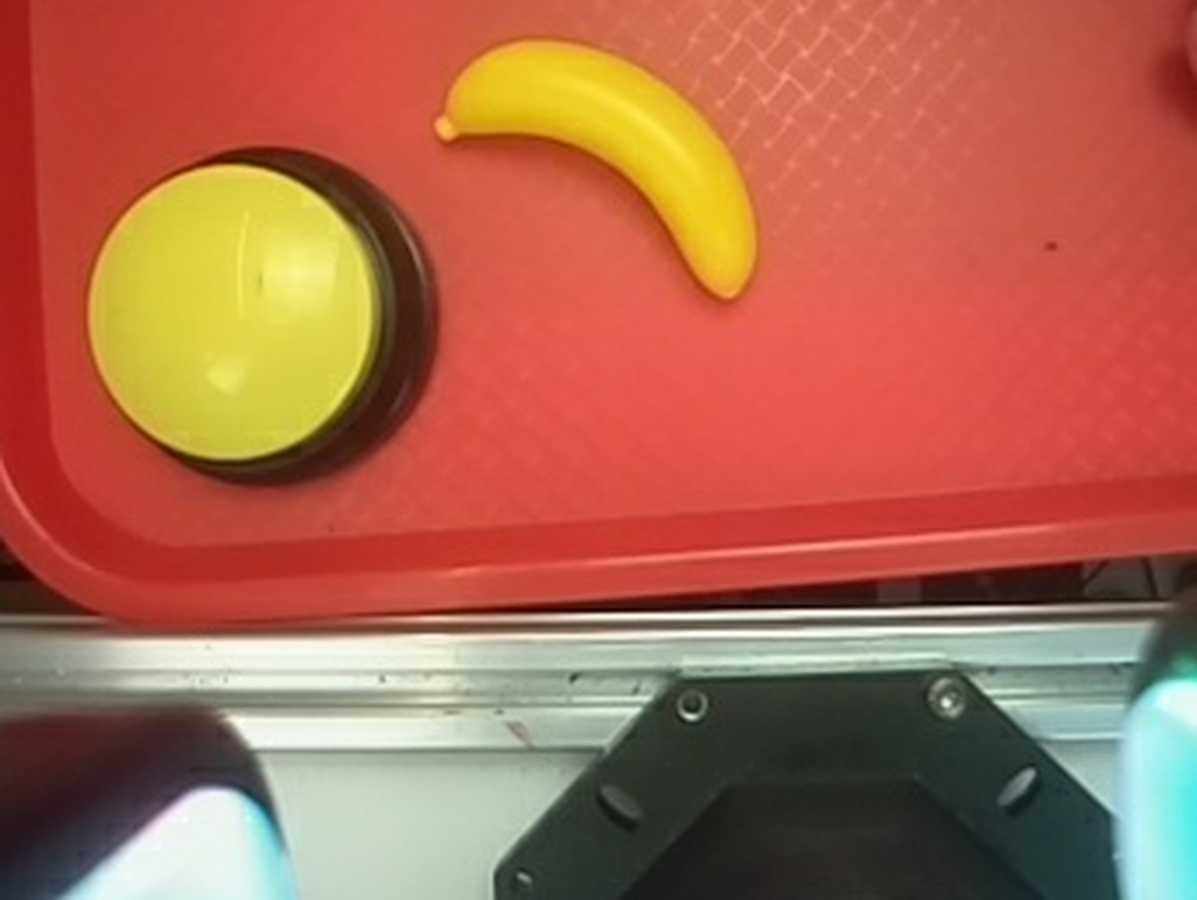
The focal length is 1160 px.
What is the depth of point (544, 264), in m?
0.303
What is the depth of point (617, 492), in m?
0.301
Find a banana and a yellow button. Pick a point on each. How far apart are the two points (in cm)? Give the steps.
Banana: at (610, 152), depth ≈ 28.7 cm
Yellow button: at (243, 309), depth ≈ 27.0 cm
Difference across the image ≈ 9.4 cm
Depth difference = 28.7 - 27.0 = 1.7 cm
Distance = √(difference across the image² + depth difference²) = √(9.4² + 1.7²) = 9.6 cm
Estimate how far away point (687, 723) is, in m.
0.273
